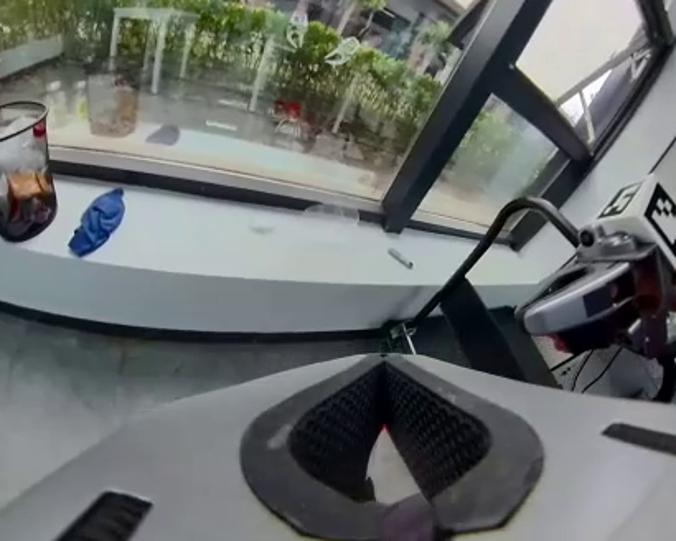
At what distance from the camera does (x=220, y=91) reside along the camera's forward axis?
1.957 feet

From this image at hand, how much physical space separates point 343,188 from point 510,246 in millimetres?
1079

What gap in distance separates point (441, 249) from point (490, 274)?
10.73 inches

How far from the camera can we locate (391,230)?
2.942 ft

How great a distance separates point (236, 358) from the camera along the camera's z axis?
80.7 cm

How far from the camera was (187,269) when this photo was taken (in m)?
0.536

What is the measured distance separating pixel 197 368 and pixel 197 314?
0.217 metres

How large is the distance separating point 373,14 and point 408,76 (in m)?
0.214

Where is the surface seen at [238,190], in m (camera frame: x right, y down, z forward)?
(-0.301, -0.230, 0.704)

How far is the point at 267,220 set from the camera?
0.727 metres

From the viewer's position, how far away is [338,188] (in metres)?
0.889

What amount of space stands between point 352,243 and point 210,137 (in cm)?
56.9

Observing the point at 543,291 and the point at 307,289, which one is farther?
the point at 307,289

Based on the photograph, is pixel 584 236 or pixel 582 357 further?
pixel 582 357

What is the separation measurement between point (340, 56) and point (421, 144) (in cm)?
36.5

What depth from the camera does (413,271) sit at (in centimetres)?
80.6

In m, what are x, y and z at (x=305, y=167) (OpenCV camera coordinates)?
(-0.116, -0.348, 0.806)

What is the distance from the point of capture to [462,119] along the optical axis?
58.1 centimetres

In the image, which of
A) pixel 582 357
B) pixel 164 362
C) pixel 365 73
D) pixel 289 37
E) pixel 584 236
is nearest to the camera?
pixel 584 236

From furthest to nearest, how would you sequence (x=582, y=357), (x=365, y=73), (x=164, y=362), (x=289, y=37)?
(x=582, y=357) → (x=164, y=362) → (x=365, y=73) → (x=289, y=37)

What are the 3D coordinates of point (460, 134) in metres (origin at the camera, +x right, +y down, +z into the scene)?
(0.362, -0.405, 0.618)

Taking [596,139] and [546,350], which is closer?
[596,139]

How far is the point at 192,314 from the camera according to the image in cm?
65.3
